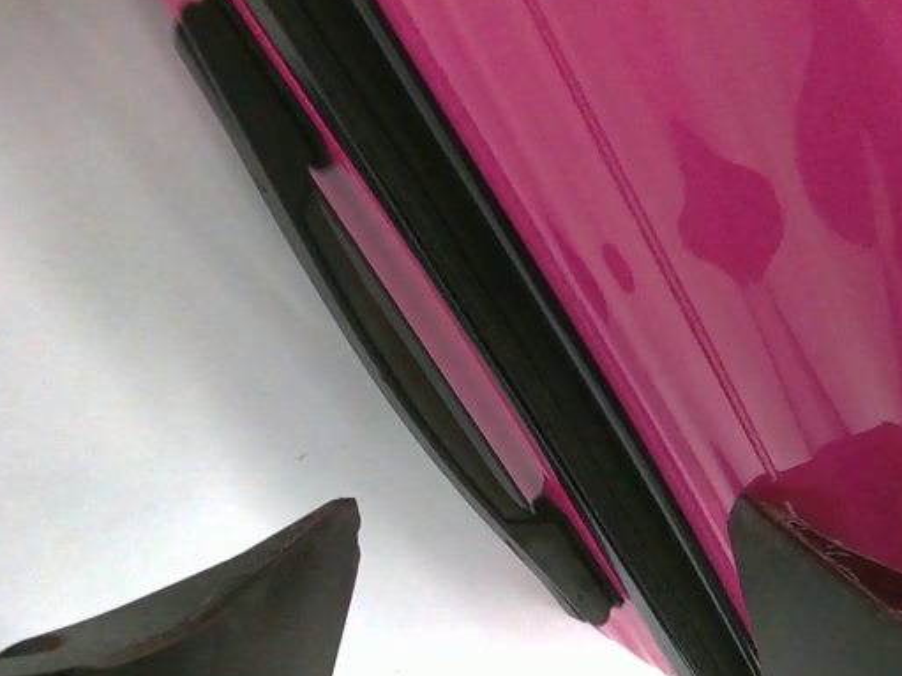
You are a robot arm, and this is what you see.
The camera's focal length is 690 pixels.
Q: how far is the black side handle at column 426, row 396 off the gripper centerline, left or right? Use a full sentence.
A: In the left-right direction, the black side handle at column 426, row 396 is displaced from the claw by 1.5 inches left.
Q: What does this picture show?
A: It shows a close-up of a shiny pink item with a black strip and a black handle along its edge, seen between two dark gripper fingers.
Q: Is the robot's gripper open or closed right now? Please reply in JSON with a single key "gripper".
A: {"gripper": "open"}
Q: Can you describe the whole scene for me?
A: A glossy magenta item with darker pink patches fills the right side, edged by a black strip and a long black handle running diagonally. It lies against a plain whitish surface. Two dark gripper fingers poke in from the bottom corners.
